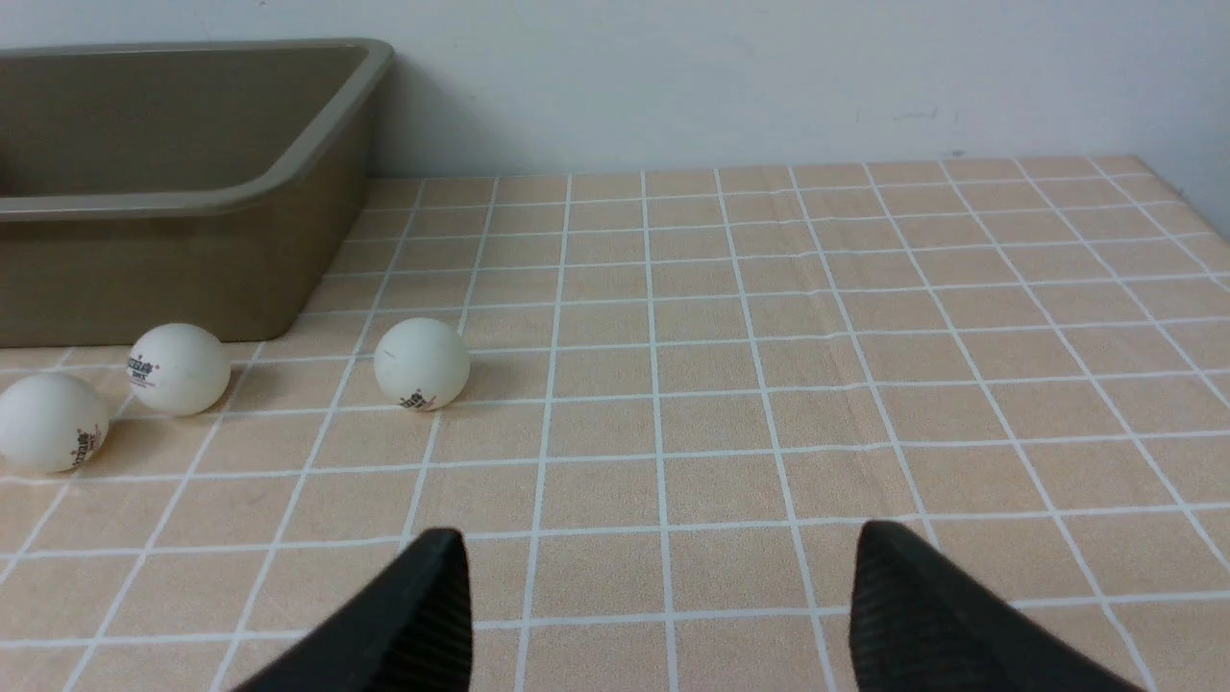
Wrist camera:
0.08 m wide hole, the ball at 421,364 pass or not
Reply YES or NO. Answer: YES
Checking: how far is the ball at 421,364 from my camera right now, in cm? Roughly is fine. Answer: 36
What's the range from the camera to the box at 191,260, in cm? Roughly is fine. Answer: 38
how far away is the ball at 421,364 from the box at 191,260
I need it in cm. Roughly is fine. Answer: 12
